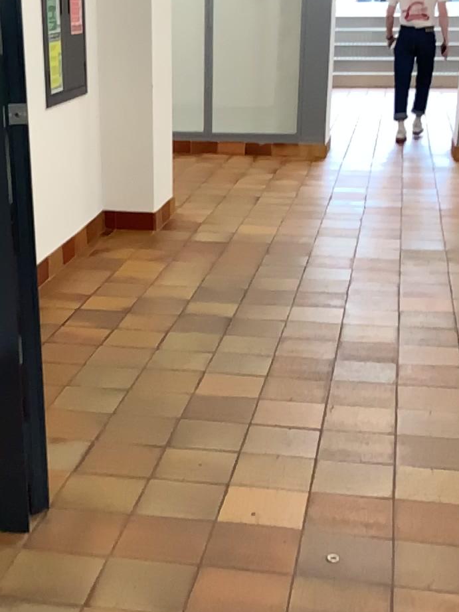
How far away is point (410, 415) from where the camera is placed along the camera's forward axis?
12.4 feet

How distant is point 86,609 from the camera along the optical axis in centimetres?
255

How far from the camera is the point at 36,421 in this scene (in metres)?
3.43

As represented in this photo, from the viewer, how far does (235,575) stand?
273 cm

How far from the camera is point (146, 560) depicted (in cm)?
279

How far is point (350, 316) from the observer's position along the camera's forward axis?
15.9 ft

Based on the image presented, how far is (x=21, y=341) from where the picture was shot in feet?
11.2

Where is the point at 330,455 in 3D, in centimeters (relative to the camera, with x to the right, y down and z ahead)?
(33, 49, 345)

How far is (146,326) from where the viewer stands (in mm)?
4673

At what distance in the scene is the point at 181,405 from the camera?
12.6 ft
